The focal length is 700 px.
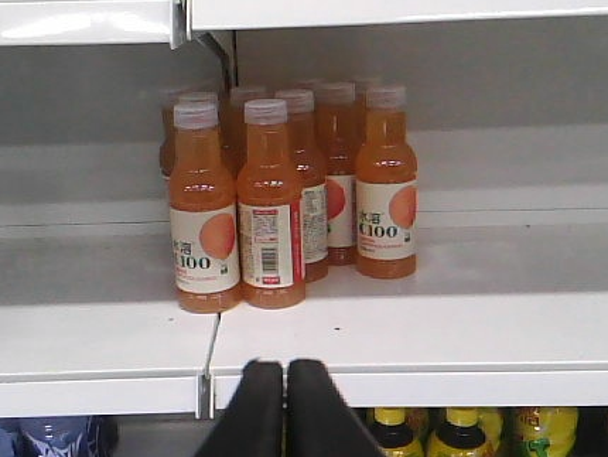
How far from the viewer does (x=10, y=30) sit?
470 mm

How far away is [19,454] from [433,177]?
1.880 feet

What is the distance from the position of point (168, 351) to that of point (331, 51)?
418 millimetres

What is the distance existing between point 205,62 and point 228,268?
0.295 m

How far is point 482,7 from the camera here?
0.468 m

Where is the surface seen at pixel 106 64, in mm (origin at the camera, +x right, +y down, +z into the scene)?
(-235, -195, 830)

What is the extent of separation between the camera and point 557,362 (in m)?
0.574

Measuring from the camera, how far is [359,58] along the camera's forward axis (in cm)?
83.4

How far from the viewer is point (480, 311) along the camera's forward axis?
665mm

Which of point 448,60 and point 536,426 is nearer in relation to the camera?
point 536,426

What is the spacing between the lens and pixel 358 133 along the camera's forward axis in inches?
29.21

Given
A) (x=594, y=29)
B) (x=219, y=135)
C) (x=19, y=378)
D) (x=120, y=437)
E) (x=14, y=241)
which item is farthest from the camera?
(x=120, y=437)

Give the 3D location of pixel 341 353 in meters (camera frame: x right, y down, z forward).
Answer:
(0.032, 0.107, 0.597)

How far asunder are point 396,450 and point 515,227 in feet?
1.132

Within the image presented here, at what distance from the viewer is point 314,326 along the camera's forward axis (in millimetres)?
645

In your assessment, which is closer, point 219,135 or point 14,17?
point 14,17

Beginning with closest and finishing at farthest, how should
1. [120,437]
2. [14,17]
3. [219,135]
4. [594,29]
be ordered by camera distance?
[14,17] < [219,135] < [594,29] < [120,437]

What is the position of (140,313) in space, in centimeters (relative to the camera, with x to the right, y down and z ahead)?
(-16.0, 8.3, 67.7)

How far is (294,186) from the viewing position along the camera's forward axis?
2.136 ft

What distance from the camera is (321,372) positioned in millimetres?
108

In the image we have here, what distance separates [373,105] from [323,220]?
0.414 feet

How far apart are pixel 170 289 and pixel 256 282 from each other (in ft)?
0.364
